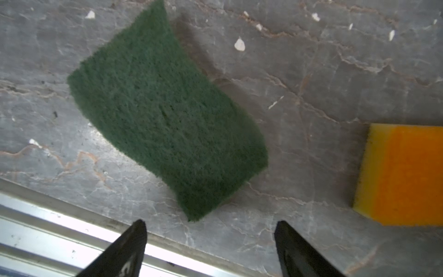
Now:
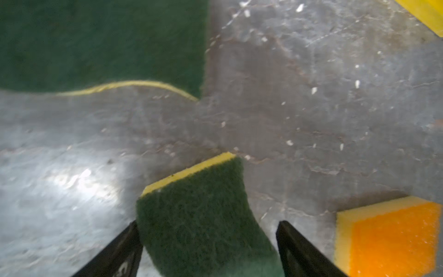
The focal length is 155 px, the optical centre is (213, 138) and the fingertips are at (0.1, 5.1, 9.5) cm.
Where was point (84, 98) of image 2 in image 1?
out of view
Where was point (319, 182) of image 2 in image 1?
[351, 79]
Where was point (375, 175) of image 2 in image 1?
[438, 86]
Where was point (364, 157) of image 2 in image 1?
[425, 57]
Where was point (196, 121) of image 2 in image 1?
out of view
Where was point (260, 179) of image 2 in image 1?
[272, 58]
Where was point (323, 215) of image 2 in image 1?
[351, 124]
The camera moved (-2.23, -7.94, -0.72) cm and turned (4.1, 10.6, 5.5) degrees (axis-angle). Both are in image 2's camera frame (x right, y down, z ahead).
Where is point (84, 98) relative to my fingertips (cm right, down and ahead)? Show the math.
Match in image 1: out of view, so can't triangulate
Depth ≈ 9.1 cm
Right of the camera ≈ -7.6 cm
Down from the camera ≈ -2.2 cm
From the fingertips = (right, down, depth) − fingertips = (-7.6, -2.2, 9.1) − (0.1, 5.1, 9.5) = (-7.7, -7.3, -0.4) cm
If I closed now, would that point be between the fingertips? no
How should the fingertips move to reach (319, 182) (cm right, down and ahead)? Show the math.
Match in image 1: (351, 79)
Lens distortion: small
With the camera's turn undone = (351, 79) rotated by (-4.1, -10.6, -5.5) degrees = (299, 88)
Disparity in y = 88 − 182 = -94 px
Pixels from centre = 88 − 138 = -50 px
Depth = (focal length × move down − pixels from centre × move ahead) ÷ disparity = (155 × (-7.94) − (-50) × (-0.72)) ÷ (-94) = (-1230.7 − 36) ÷ (-94) = -1266.7 ÷ (-94) = 13.5 cm
Right of the camera ≈ 9.3 cm
Down from the camera ≈ 3.6 cm
From the fingertips = (right, down, depth) − fingertips = (9.3, 3.6, 13.5) − (0.1, 5.1, 9.5) = (9.2, -1.5, 4.0) cm
If I closed now, would that point be between the fingertips? no
